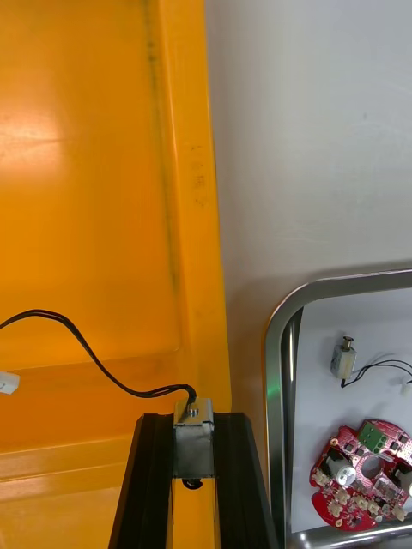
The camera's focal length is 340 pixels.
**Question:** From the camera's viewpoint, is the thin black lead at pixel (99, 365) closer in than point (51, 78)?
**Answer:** no

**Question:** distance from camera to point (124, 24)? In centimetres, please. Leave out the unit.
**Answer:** 17.1

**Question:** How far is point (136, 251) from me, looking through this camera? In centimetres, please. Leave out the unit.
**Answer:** 20.2

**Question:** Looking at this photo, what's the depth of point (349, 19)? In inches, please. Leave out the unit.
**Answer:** 7.1

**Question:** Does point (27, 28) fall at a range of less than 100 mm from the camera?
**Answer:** no

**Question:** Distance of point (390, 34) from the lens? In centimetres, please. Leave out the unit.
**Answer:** 18.5

